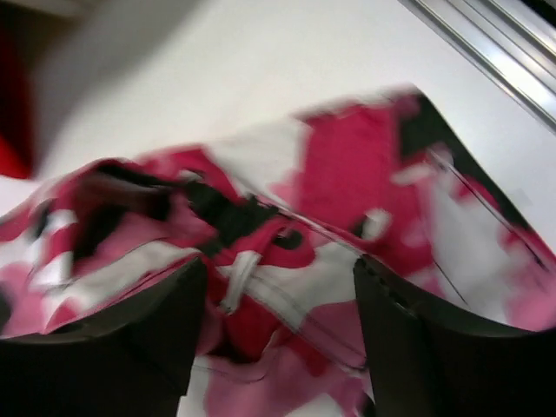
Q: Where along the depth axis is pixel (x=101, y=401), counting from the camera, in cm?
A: 6.3
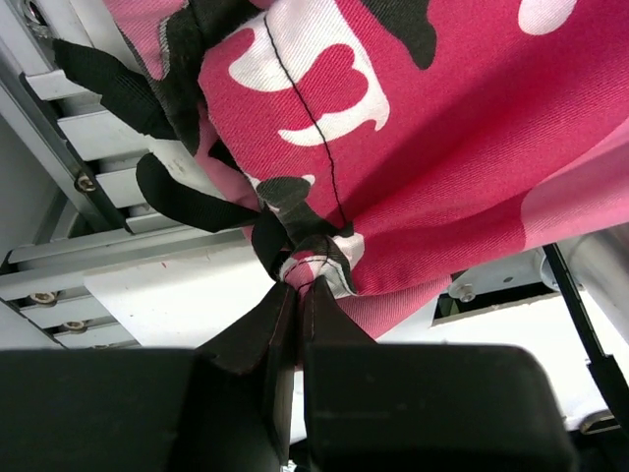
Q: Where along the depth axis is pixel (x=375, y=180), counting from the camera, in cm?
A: 13.4
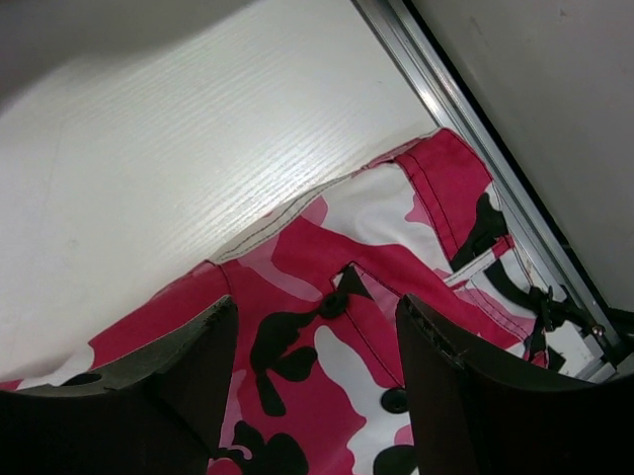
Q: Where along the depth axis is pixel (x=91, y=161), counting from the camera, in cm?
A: 25.0
